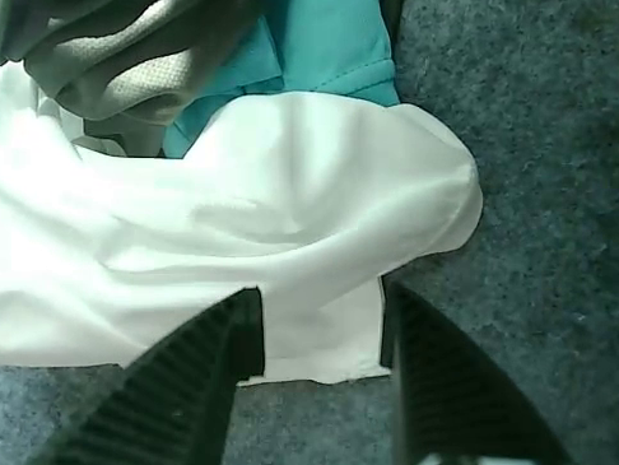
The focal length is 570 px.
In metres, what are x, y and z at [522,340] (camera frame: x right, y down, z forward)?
(0.094, 0.048, 0.259)

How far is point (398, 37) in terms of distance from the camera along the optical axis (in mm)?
248

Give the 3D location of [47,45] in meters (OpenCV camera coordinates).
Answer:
(-0.083, -0.060, 0.179)

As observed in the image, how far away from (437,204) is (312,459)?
0.438 ft

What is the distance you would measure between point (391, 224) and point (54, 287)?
11.8 centimetres

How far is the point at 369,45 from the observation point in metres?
0.22

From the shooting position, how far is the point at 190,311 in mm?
192

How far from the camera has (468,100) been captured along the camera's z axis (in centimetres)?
25.0

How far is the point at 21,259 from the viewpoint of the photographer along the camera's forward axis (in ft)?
0.62

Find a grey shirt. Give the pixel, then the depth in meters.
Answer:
(117,7), 0.169 meters

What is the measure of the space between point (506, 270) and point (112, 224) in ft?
0.55

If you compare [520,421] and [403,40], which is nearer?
[520,421]

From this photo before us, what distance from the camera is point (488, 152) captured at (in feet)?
0.83

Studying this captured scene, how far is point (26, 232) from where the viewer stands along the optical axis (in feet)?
0.62

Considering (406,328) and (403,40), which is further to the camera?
(403,40)

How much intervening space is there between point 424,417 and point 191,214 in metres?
0.11

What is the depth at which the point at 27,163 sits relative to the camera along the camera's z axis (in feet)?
0.63

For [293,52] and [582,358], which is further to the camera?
[582,358]
